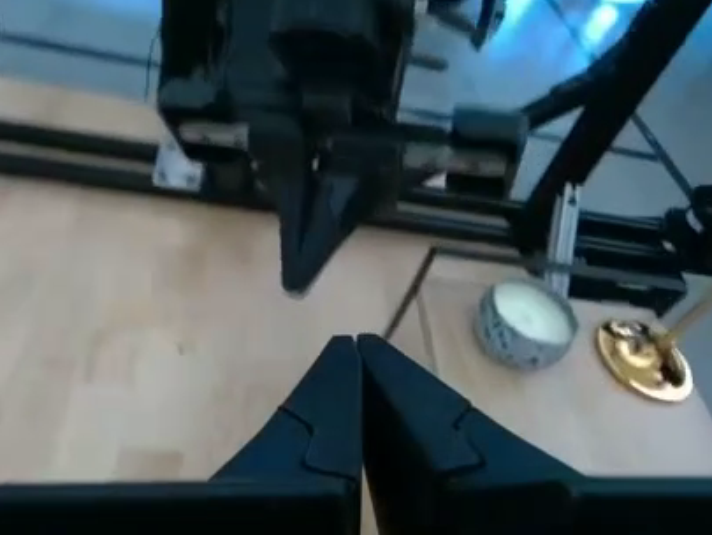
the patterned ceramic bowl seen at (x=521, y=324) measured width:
0.06 m.
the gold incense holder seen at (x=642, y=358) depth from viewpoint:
0.39 m.
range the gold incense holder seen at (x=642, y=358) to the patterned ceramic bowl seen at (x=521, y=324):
0.11 m.
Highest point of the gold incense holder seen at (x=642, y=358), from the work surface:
0.16 m.
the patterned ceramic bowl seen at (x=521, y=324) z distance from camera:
0.36 m.
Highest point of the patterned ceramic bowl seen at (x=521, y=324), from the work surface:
0.19 m.
